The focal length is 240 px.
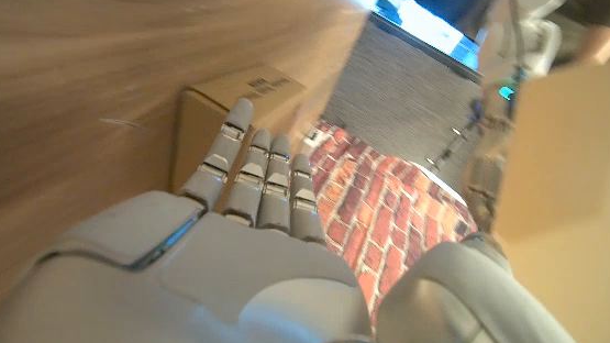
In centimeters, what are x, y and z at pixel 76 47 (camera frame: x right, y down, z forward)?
(-11.9, -5.9, 12.3)

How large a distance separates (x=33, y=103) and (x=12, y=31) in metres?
0.032

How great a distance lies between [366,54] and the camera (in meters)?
1.739

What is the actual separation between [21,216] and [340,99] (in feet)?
6.275

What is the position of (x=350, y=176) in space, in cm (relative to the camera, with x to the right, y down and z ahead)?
(18.5, 2.0, 102.8)

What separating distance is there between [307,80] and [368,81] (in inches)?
55.37

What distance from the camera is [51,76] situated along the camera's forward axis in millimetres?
119

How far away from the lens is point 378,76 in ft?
5.895

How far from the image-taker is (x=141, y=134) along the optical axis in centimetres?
19.2

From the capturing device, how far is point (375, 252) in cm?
81.0

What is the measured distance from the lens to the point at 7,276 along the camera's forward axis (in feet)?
0.485

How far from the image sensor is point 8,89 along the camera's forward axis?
107 mm

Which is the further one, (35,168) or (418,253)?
(418,253)

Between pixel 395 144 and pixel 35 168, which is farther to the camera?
pixel 395 144

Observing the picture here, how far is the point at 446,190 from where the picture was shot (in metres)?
1.222

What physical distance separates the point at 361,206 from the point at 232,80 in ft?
2.511

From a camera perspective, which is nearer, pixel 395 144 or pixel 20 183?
pixel 20 183
